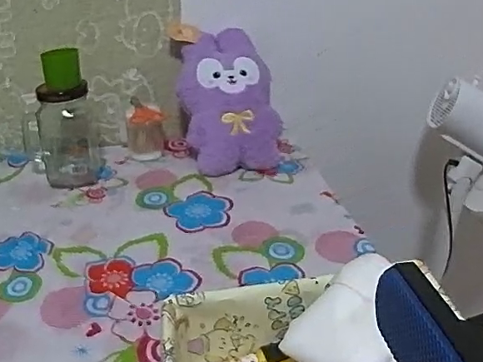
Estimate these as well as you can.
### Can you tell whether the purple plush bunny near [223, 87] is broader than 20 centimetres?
nope

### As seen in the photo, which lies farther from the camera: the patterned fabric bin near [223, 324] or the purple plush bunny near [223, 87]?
the purple plush bunny

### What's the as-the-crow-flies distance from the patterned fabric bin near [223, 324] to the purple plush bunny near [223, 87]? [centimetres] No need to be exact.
42 centimetres

